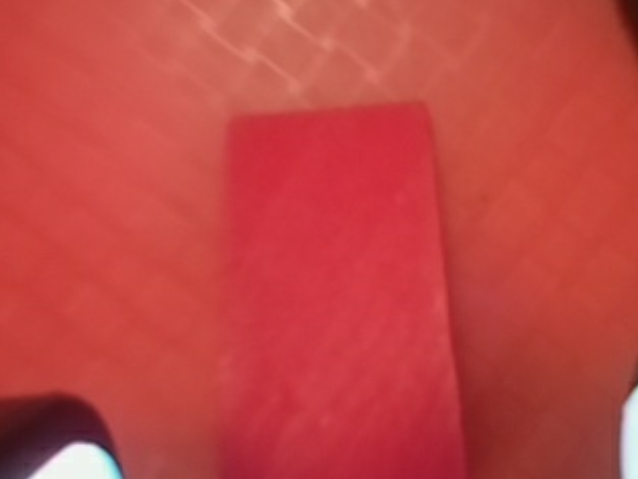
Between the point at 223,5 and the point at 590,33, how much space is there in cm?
5.5

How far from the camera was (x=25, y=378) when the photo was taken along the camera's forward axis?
106 mm

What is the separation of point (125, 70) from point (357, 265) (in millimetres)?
47

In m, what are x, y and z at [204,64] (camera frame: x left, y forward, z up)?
(0.017, 0.100, 0.026)

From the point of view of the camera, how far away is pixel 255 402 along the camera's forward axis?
0.273 feet

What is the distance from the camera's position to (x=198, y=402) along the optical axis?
0.338 ft

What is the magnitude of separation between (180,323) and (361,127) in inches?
1.56

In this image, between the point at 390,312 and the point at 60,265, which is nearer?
the point at 390,312

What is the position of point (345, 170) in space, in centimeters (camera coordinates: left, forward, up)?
(-0.3, 9.0, 0.9)

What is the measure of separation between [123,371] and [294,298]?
34 mm

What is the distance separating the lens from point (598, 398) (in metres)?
0.097

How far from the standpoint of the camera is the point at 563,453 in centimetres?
9.8

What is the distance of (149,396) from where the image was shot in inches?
4.08

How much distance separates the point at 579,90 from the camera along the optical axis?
0.095 m

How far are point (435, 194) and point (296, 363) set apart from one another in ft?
0.092

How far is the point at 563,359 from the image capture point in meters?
0.097

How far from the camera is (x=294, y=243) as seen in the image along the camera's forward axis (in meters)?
0.088

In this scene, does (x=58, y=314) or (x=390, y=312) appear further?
(x=58, y=314)

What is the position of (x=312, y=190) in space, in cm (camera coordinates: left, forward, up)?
(0.1, 9.0, 0.6)

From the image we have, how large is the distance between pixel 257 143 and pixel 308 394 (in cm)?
3.5
